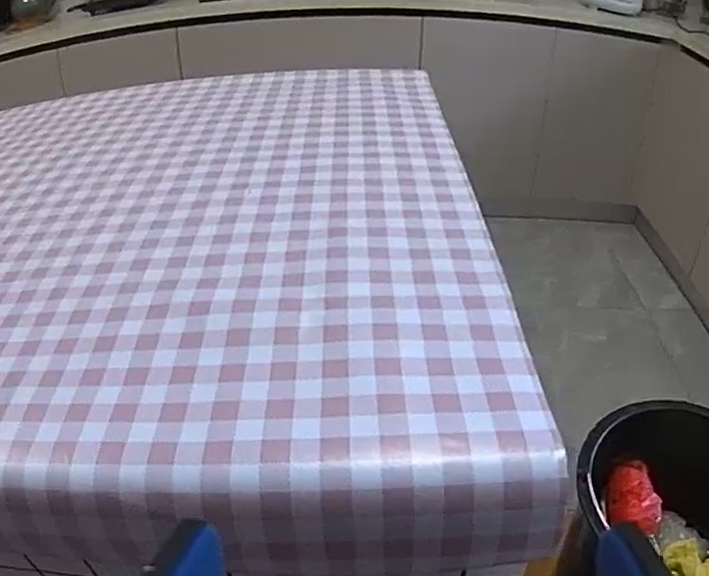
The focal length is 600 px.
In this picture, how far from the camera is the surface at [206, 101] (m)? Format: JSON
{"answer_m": 0.72}
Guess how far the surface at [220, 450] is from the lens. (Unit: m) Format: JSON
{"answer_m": 0.28}
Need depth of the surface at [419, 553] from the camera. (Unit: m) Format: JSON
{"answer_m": 0.28}
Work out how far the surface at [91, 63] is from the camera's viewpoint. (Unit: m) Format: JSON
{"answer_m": 1.79}
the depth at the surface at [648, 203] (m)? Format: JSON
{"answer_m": 2.00}
